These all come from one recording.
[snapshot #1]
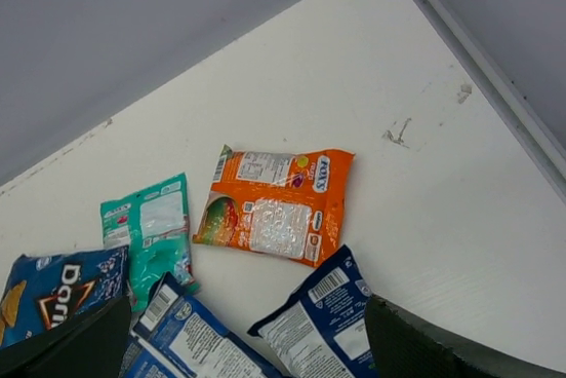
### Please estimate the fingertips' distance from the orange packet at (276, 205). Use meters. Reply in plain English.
From the end effector fingertips to the orange packet at (276, 205) it is 0.301 metres.

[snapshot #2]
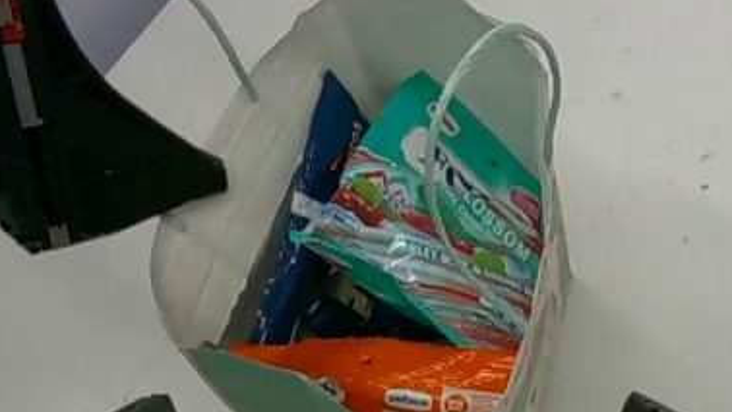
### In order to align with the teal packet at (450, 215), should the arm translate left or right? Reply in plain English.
In this image, the teal packet at (450, 215) sits on the gripper's right.

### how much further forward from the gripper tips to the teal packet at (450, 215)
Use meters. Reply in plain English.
The teal packet at (450, 215) lies ahead of the gripper tips, along the gripper axis, by 0.213 metres.

